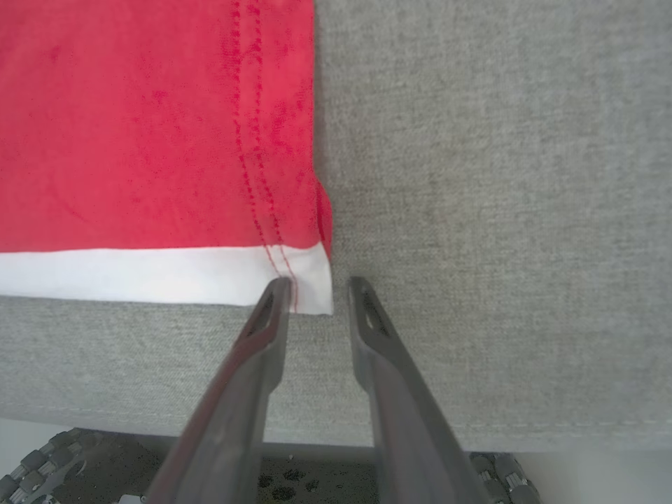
### Give me the range from the camera to the double red stitching near [253, 139]. Round it. Say it as you would aloud.
nine centimetres

### How far apart are pixel [621, 389] and the double red stitching near [253, 139] in real space, point to point? Round it. Say it as you would aloud.
twelve centimetres

### how far is pixel [556, 122] from pixel [626, 183] in real life
Round it. Say it as you would aloud.
two centimetres

### What distance separates pixel [556, 122] from the camera? Round it. Say it as you would aloud.
eight centimetres

